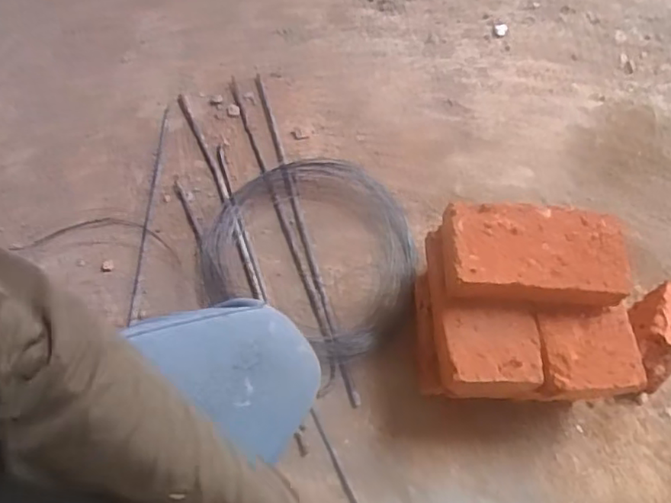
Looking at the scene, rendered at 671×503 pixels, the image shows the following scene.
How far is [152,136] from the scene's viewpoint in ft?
3.048

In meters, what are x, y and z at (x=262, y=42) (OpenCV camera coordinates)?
(-0.125, -0.357, 1.028)

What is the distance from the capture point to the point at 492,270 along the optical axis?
2.139ft

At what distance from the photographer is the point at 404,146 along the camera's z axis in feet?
3.145

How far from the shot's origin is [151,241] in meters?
0.850

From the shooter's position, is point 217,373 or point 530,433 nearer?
point 217,373

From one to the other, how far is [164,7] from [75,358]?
84.7 cm

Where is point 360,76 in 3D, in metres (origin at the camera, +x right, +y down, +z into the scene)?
(0.041, -0.292, 1.009)

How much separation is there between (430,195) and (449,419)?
33.4 cm

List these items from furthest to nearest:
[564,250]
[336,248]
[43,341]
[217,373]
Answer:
[336,248], [564,250], [217,373], [43,341]

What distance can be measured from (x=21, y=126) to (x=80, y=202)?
6.88 inches

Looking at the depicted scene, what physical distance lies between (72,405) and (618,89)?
3.299 feet

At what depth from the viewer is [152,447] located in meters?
0.379

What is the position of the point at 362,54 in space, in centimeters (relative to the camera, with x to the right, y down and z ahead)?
(4.6, -33.5, 102.8)

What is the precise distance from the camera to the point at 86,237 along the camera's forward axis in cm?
84.4

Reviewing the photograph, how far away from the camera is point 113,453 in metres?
0.380

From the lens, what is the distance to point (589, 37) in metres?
1.088

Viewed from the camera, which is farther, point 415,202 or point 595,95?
point 595,95

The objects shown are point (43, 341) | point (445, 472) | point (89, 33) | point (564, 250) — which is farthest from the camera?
point (89, 33)

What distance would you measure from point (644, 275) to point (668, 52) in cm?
44.2

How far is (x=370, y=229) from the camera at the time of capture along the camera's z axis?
884 millimetres

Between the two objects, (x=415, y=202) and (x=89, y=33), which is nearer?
(x=415, y=202)

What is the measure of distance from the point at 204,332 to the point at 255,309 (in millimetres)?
57
